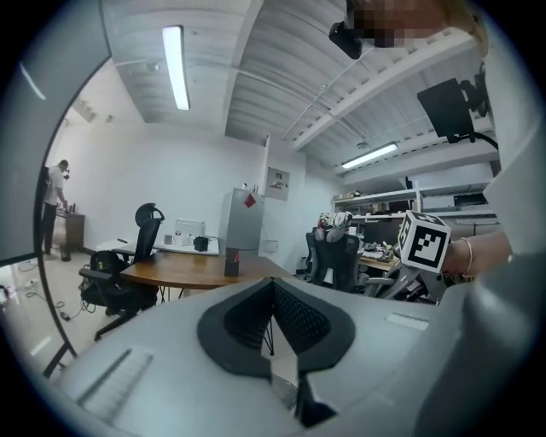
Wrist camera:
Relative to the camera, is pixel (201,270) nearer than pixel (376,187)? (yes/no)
Yes
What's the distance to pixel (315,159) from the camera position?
Around 3.12 m
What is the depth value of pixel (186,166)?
Around 1.91 m
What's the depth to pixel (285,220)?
Around 2.52 m
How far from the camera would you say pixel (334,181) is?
Around 3.45 m
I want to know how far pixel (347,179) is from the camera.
Around 3.55 m
